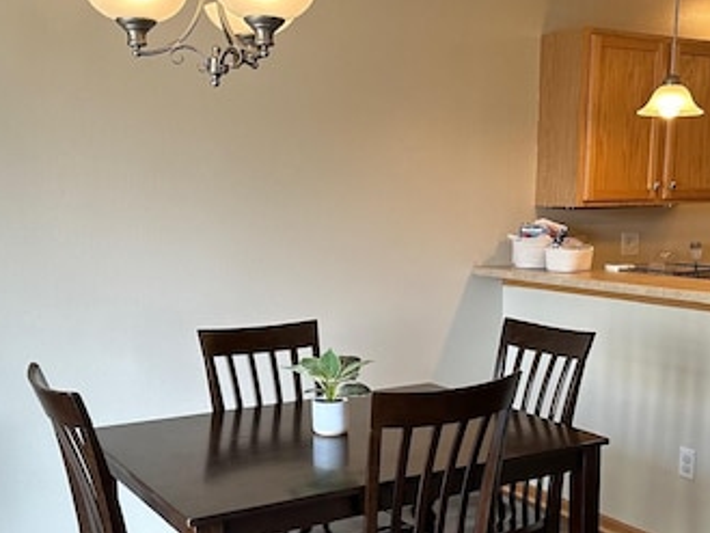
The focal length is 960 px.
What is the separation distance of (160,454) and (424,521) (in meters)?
0.73

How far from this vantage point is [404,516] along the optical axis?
3006 mm

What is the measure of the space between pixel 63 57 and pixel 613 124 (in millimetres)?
2389

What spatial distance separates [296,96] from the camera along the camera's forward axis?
389 cm

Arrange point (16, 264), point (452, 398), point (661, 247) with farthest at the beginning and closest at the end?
point (661, 247)
point (16, 264)
point (452, 398)

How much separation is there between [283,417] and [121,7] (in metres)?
1.25

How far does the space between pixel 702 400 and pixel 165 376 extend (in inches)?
80.8

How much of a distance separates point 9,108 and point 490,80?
2065 mm

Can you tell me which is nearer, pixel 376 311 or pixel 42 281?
pixel 42 281

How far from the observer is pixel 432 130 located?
4.23 meters

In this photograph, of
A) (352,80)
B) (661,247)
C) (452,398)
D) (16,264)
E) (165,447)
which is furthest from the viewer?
(661,247)

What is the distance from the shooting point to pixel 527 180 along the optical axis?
14.9 feet

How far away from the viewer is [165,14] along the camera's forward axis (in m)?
2.35

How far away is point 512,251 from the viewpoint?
4459 mm

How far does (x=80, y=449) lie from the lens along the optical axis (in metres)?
2.10

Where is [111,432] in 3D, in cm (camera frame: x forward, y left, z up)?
(270, 69, -47)

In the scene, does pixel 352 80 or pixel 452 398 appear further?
pixel 352 80

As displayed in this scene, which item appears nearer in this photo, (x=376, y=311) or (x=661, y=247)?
(x=376, y=311)

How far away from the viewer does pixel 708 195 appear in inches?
188

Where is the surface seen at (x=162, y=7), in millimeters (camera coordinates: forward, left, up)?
(2332, 446, 600)

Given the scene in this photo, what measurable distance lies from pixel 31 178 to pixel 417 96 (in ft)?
5.37

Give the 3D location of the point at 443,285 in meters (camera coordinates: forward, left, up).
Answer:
(4.33, -0.40, -0.09)

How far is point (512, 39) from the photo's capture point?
4.41 metres
